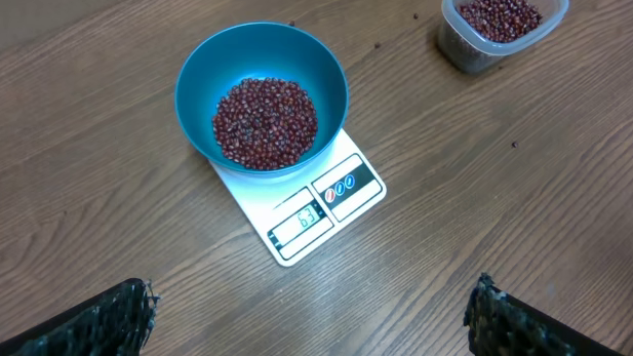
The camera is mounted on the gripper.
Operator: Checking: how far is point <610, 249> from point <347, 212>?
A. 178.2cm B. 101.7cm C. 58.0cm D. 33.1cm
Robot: D. 33.1cm
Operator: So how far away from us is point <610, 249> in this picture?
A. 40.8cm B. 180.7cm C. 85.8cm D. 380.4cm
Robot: A. 40.8cm
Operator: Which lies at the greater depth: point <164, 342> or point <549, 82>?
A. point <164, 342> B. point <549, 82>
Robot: B. point <549, 82>
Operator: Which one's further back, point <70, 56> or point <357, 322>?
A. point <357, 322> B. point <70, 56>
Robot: B. point <70, 56>
